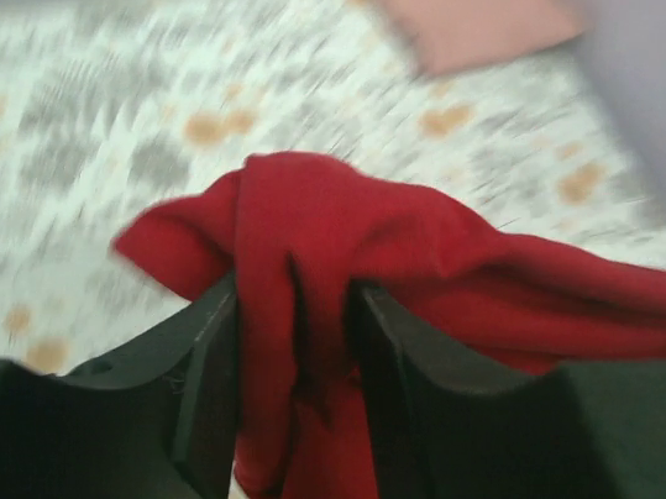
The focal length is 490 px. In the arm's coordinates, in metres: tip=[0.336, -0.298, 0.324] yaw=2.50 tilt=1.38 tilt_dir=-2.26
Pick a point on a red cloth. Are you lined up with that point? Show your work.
Red cloth: pixel (303, 224)
Where the gripper would land if lowered vertically: (298, 280)
Gap right in the image ≈ 0.000 m
Gap up in the image ≈ 0.016 m
Image right, in the arm's axes = (cos(yaw), sin(yaw)) = (cos(2.50), sin(2.50)) = (-0.801, 0.598)
Image up, in the arm's axes = (-sin(yaw), cos(yaw)) = (-0.598, -0.801)
Move = gap right × image right + gap up × image up = 0.000 × (-0.801, 0.598) + 0.016 × (-0.598, -0.801) = (-0.010, -0.013) m
Target = tip + move = (0.336, -0.298) + (-0.010, -0.013) = (0.326, -0.311) m
Length of the move = √((-0.010)² + (-0.013)²) = 0.016 m
Lined up (within 0.02 m)? 0.016 < 0.02, so yes
